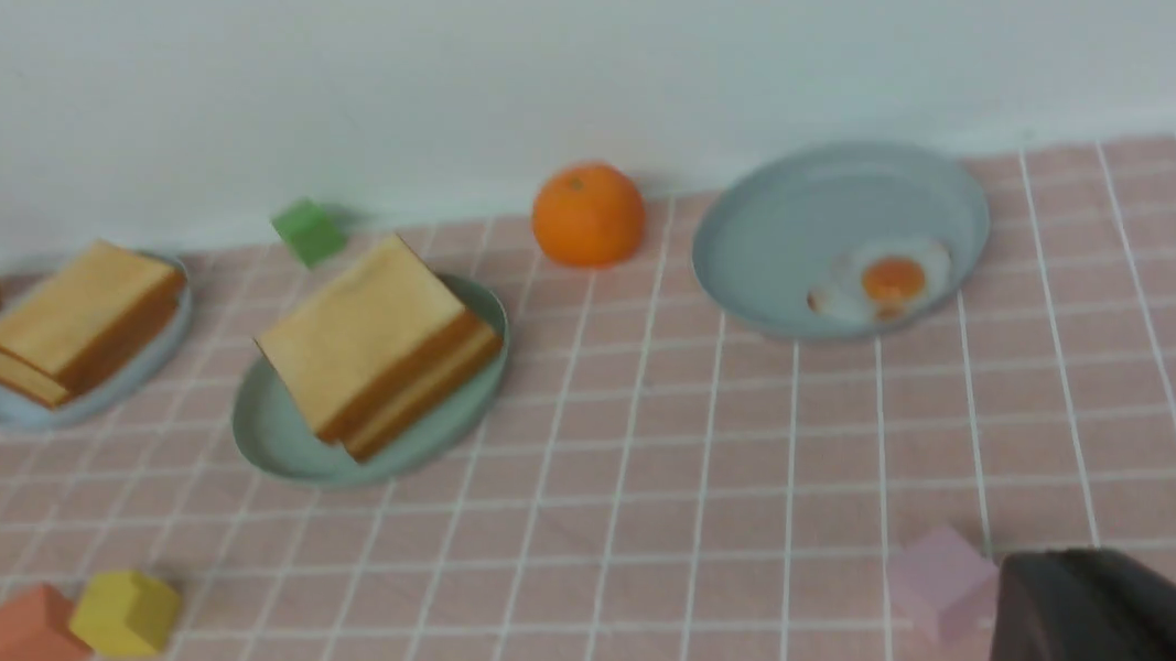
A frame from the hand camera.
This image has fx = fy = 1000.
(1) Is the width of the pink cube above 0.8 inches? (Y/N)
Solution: Y
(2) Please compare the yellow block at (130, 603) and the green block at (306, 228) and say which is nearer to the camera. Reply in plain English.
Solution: The nearer one is the yellow block.
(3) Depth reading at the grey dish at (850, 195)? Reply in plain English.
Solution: Its depth is about 26.4 inches.
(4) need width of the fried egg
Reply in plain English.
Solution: Somewhere near 2.9 inches.
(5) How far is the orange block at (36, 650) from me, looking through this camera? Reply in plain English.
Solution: Roughly 21.5 inches.
